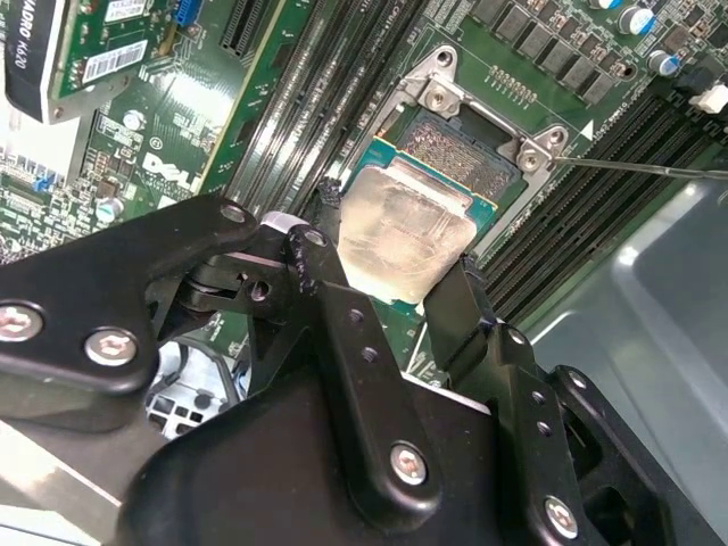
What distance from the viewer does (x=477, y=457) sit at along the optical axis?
7.9 cm

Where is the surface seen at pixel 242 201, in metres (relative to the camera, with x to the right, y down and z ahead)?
(-0.052, -0.030, 0.197)

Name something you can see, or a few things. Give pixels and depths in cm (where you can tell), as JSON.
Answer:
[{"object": "cpu", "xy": [403, 234], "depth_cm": 14.2}, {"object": "thin locking lever", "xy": [636, 167]}]

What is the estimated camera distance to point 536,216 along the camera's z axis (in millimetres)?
199

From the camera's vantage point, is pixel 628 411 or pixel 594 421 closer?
pixel 594 421

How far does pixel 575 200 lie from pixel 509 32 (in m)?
0.077

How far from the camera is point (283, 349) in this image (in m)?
0.096

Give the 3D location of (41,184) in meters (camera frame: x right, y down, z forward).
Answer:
(-0.141, -0.038, 0.197)

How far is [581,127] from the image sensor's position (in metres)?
0.178

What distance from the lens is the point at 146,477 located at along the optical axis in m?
0.054

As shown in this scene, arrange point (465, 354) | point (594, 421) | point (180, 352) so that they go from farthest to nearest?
1. point (180, 352)
2. point (465, 354)
3. point (594, 421)

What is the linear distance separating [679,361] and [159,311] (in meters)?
0.176

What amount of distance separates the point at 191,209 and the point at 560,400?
0.095m

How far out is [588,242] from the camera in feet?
0.677

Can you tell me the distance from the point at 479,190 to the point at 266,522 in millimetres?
165

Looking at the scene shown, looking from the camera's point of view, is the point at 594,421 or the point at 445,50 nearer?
the point at 594,421

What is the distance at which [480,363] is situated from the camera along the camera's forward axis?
4.49 inches

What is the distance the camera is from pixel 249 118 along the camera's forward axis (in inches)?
6.38
